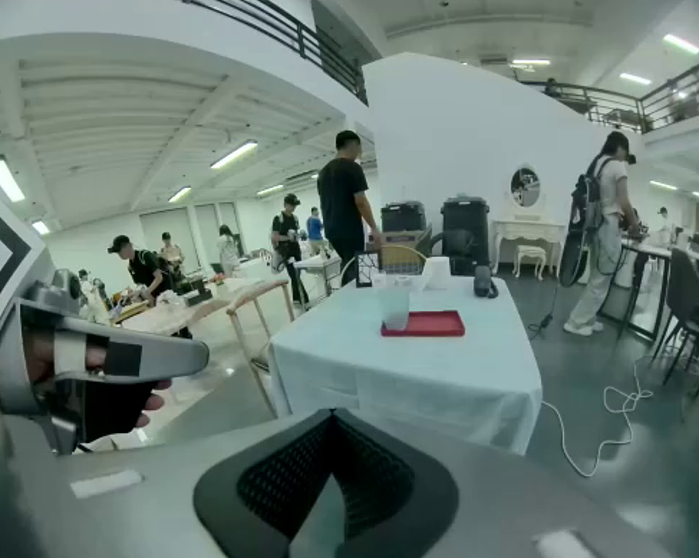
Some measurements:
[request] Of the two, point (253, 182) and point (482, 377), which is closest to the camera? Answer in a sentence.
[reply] Comparing how far point (253, 182) and point (482, 377) are from the camera, the nearer is point (482, 377).
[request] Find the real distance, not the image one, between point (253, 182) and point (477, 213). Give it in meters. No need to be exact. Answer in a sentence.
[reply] The distance from point (253, 182) to point (477, 213) is 4.9 m.
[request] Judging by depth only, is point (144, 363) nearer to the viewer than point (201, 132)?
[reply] yes
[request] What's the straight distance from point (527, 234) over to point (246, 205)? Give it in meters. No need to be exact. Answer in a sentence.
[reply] The vector from point (527, 234) to point (246, 205) has a length of 5.6 m.
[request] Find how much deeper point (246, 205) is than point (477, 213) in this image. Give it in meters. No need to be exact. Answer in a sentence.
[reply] Point (246, 205) is more remote from the camera than point (477, 213) by 2.7 m.
